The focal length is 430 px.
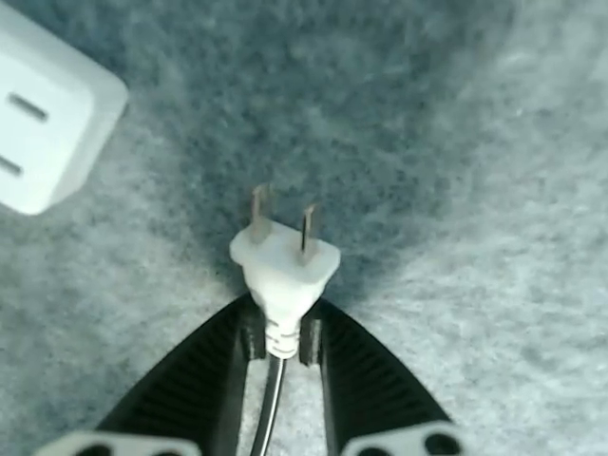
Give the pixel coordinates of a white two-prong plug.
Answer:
(283, 259)

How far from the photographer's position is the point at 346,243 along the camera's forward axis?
0.110 m

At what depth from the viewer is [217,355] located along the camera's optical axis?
0.329ft

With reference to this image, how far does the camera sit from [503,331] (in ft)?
0.390

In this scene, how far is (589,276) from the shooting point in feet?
0.355

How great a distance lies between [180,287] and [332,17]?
81 mm

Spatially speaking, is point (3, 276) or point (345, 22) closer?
point (345, 22)

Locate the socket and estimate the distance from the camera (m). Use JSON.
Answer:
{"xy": [47, 124], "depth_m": 0.085}

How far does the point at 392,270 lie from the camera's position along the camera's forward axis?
4.44 inches

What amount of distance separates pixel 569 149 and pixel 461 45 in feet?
0.110

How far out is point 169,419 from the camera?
0.083m

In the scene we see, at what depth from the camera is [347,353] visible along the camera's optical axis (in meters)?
0.103

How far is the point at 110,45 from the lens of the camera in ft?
0.295

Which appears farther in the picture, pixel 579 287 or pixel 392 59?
pixel 579 287

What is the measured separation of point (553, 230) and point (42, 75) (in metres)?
0.114

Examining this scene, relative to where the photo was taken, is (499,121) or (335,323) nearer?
(499,121)

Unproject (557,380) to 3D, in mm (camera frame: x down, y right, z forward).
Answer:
(44, 70, 126)

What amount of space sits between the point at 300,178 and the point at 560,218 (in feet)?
0.202

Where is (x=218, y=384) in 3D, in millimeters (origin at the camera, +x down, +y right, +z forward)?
(34, -21, 93)
